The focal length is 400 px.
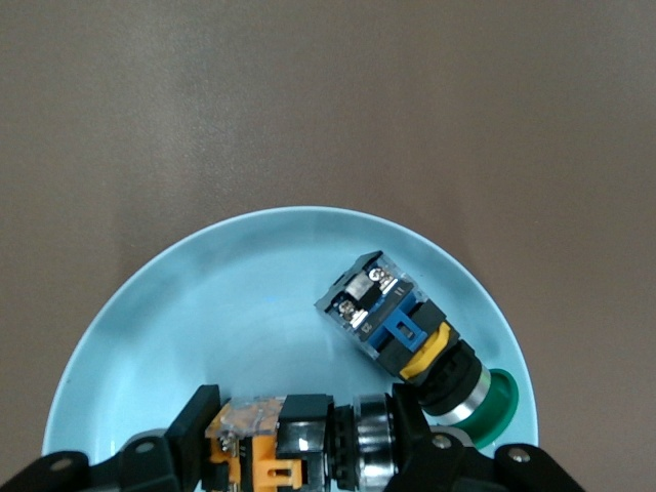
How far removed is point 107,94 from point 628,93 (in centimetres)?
24.2

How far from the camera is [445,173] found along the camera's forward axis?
180 millimetres

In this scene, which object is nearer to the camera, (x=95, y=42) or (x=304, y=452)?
(x=304, y=452)

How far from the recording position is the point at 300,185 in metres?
0.171

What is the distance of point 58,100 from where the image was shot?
16.0cm

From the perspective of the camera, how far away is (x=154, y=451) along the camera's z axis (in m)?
0.108

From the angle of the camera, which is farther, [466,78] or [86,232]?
[466,78]

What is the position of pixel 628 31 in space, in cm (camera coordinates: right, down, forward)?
(14.8, -10.9, 19.7)

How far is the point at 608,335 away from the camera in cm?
18.6

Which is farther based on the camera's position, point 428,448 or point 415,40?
point 415,40

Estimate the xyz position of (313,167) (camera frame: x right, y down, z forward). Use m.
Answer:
(-0.008, -0.036, 0.172)

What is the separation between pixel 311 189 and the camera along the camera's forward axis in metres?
0.172

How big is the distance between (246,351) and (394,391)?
0.197ft

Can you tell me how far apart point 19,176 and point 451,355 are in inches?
7.10

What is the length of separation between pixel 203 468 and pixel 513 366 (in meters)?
0.125

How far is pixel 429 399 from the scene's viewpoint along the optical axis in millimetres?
143

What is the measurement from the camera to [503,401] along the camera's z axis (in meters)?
0.149

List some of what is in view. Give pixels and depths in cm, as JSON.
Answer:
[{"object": "green-capped switch", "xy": [410, 342], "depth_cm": 13.8}, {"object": "orange switch", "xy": [281, 447], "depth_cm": 12.0}, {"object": "blue plate", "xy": [164, 328], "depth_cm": 15.4}]
